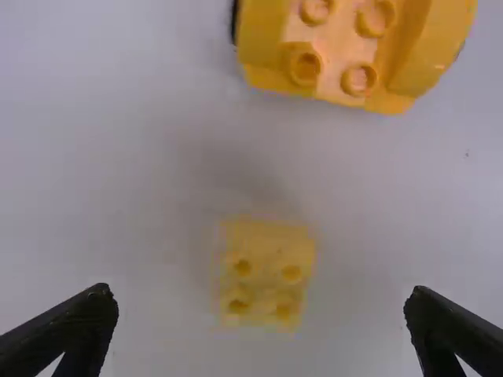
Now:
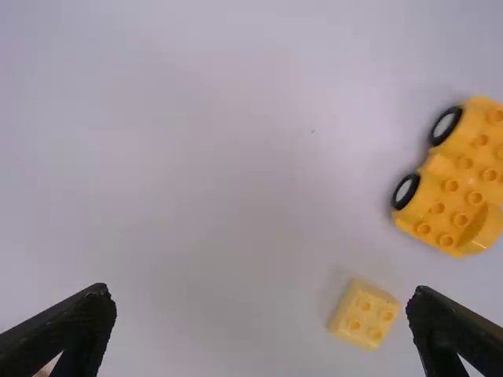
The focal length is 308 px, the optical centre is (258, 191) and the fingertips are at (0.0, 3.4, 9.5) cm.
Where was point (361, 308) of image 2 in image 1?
[236, 274]
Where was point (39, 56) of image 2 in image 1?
out of view
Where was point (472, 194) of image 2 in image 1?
out of view
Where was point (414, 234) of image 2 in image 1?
[289, 88]
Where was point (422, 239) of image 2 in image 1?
[310, 92]
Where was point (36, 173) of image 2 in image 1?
out of view
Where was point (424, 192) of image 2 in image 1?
out of view
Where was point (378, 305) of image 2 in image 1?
[264, 259]
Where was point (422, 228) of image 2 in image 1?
[299, 66]
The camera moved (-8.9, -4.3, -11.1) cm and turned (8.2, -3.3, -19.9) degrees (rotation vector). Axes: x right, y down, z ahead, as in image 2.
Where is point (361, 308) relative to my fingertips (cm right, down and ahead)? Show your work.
Same point in image 1: (236, 274)
Lens distortion: small
With the camera's turn undone = (236, 274) rotated by (-8.2, 3.3, 19.9) degrees = (217, 312)
Parallax in x = 217 - 361 = -144 px
Pixels from centre = 217 - 258 = -41 px
Depth = (focal length * move right - pixels from centre * move ahead) / parallax = (308 * (-8.9) - (-41) * (-11.1)) / (-144) = (-2741.2 - 455.1) / (-144) = -3196.3 / (-144) = 22.2 cm
Right of the camera = (x - centre x) * depth / focal length = (361 - 258) * 22.2 / 308 = 7.4 cm
Down from the camera = (y - centre y) * depth / focal length = (308 - 191) * 22.2 / 308 = 8.4 cm
From the fingertips = (right, down, depth) - fingertips = (7.4, 8.4, 22.2) - (0.0, 3.4, 9.5) = (7.4, 5.0, 12.7) cm
Between the fingers? no
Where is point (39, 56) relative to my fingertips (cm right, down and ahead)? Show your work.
Same point in image 1: out of view, so can't triangulate
Depth by eye: about 24.2 cm
Right of the camera: about -17.4 cm
Down from the camera: about -10.8 cm
From the fingertips = (right, down, depth) - fingertips = (-17.4, -10.8, 24.2) - (0.0, 3.4, 9.5) = (-17.4, -14.2, 14.7) cm
Between the fingers? no
